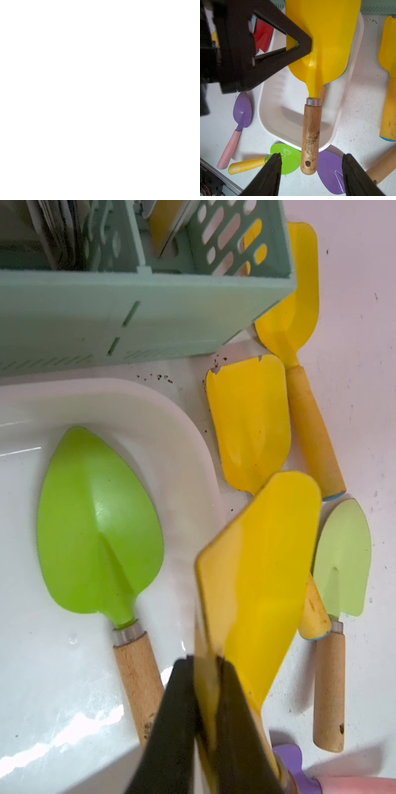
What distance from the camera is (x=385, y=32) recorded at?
0.186 m

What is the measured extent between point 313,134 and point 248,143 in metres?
0.275

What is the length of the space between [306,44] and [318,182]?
268 millimetres

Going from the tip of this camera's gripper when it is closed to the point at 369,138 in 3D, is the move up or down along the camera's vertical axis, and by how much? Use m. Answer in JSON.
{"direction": "down", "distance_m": 0.025}

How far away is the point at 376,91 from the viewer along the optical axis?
0.646 ft

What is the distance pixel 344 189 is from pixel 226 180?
0.354 metres

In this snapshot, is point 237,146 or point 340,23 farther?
point 237,146

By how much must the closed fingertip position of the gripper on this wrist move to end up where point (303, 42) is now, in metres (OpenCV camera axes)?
(-0.008, -0.102, 0.016)

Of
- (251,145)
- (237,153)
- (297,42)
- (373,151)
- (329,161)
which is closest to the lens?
(297,42)

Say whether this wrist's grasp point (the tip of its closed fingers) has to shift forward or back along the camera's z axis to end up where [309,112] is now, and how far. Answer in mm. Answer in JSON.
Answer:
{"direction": "forward", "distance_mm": 32}

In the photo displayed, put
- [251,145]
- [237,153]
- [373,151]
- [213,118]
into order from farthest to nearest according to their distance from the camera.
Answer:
1. [213,118]
2. [237,153]
3. [251,145]
4. [373,151]

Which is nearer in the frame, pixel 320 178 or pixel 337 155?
pixel 337 155

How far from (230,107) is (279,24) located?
0.349 m

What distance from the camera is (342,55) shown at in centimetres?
12.2

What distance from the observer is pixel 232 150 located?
13.41 inches

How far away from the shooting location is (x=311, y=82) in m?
0.132

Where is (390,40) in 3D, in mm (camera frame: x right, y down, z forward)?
(174, -101, 182)

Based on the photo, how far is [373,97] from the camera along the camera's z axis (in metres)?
0.198

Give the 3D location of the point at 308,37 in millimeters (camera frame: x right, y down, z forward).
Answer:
(11, -58, 111)

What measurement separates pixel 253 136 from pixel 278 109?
11.4 cm

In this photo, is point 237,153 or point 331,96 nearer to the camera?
point 331,96

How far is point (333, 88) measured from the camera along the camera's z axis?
9.23 inches

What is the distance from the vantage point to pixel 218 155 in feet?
1.283

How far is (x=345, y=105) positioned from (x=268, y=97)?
0.562 feet

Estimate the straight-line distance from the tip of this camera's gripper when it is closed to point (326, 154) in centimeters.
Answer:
15.8

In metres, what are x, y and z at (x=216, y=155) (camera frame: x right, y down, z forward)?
(-0.258, 0.171, 0.397)

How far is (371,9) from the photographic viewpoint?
194 mm
